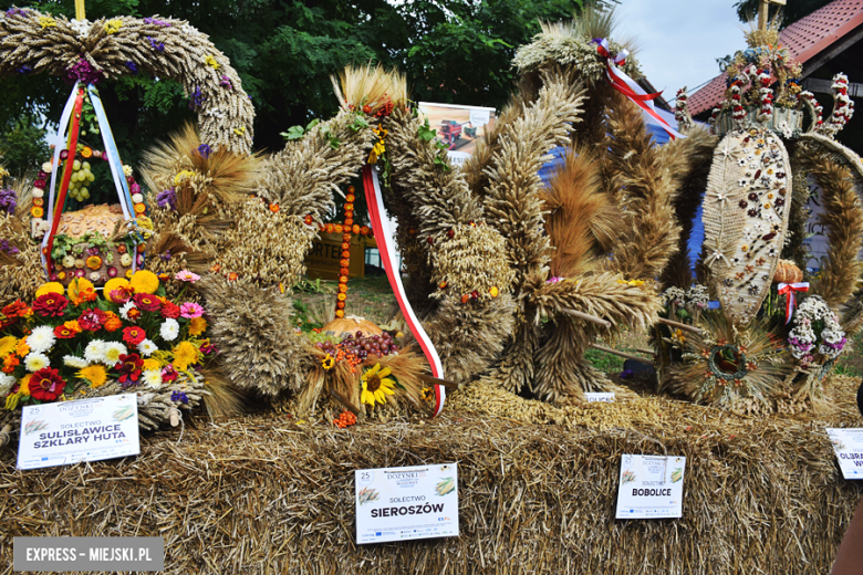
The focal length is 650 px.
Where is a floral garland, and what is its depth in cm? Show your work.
Pixel: (815, 332)
Edge pixels: (814, 295), (817, 363)
Size in the image = √((817 − 814)² + (363 − 295)²) = 68 px
True size ≈ 24.0 cm
Distance from the camera = focal length × true size ÷ size in the image = 650 × 24.0 ÷ 68 = 229.4 cm
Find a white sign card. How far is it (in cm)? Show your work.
Pixel: (79, 431)
Edge pixels: (19, 442), (137, 420)
Size in the image = √((137 − 19)² + (442 − 420)²) = 120 px
True size ≈ 29.2 cm
Distance from the camera = focal length × true size ÷ size in the image = 650 × 29.2 ÷ 120 = 158.2 cm
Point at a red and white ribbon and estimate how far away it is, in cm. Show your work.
Pixel: (396, 279)
Edge pixels: (363, 168), (443, 407)
Size in the image = √((443 − 363)² + (407 − 168)²) = 252 px
True size ≈ 76.9 cm
Distance from the camera = focal length × true size ÷ size in the image = 650 × 76.9 ÷ 252 = 198.4 cm
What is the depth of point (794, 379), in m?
2.36
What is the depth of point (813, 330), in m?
2.35
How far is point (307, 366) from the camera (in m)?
1.84
